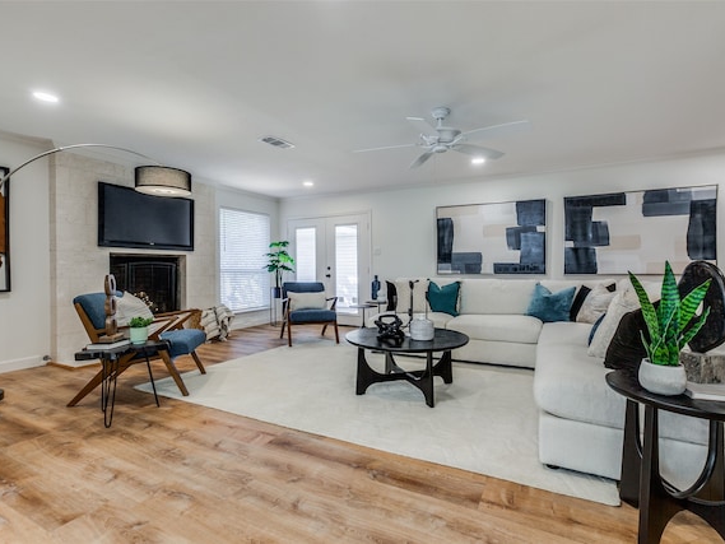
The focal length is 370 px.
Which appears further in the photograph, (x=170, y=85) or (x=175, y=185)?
(x=175, y=185)

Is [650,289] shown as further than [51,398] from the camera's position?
No

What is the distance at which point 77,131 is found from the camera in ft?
12.2

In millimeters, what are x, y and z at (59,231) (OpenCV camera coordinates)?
(-3312, -447, 4096)

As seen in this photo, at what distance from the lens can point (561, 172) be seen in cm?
507

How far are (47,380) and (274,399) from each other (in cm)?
237

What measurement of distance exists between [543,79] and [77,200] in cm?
485

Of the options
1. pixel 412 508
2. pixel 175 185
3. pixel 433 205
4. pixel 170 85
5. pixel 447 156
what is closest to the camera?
pixel 412 508

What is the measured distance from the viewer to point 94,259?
439 cm

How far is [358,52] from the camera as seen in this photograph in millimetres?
2304

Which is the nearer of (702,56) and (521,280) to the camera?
(702,56)

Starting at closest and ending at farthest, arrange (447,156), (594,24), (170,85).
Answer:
(594,24)
(170,85)
(447,156)

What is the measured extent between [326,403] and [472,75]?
2.66 m

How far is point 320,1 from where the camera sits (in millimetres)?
1862

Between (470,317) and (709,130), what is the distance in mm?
2997

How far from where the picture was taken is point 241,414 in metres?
2.74

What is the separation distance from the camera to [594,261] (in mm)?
4821

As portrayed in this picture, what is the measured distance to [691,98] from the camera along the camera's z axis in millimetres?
2888

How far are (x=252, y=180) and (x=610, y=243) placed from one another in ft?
16.9

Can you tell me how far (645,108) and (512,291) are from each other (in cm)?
227

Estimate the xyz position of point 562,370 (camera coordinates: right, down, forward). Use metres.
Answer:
(1.12, 0.55, 2.04)

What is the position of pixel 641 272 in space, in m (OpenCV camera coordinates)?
(3.55, 0.00, 4.60)

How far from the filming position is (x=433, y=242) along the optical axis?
5.93 m
